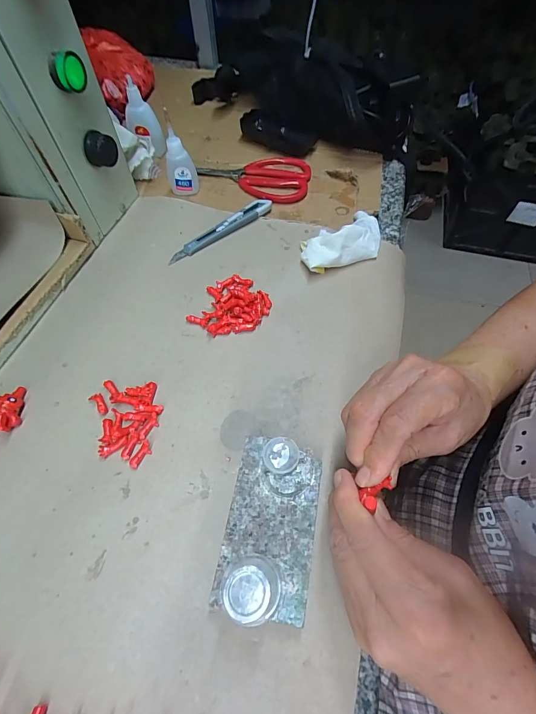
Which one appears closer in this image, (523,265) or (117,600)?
(117,600)

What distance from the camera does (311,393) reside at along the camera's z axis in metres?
0.307

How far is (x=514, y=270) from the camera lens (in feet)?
4.825

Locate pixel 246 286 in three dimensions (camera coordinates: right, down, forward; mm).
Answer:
(-22, -74, 363)

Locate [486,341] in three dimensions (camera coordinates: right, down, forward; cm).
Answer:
(18.2, -1.3, 28.3)

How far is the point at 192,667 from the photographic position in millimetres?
209

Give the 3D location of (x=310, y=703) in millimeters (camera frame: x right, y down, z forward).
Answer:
(25, 205, 200)

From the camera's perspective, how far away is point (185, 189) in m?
0.443

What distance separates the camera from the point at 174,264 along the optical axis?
0.385m

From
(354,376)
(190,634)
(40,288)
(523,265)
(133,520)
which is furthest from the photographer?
(523,265)

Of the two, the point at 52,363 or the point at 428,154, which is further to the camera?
the point at 428,154

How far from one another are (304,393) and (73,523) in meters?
0.203

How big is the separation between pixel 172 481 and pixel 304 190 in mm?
370

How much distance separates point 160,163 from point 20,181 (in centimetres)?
20.2

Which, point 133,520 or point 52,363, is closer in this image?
point 133,520

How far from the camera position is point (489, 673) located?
0.497 ft

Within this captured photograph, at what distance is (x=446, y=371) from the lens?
20.4cm

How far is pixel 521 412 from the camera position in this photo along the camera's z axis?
8.98 inches

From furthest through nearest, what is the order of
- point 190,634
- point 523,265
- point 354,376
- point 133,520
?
point 523,265
point 354,376
point 133,520
point 190,634

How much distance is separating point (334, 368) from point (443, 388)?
0.128 metres

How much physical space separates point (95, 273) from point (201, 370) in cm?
17.9

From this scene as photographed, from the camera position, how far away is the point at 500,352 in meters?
0.271

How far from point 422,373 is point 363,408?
43 mm
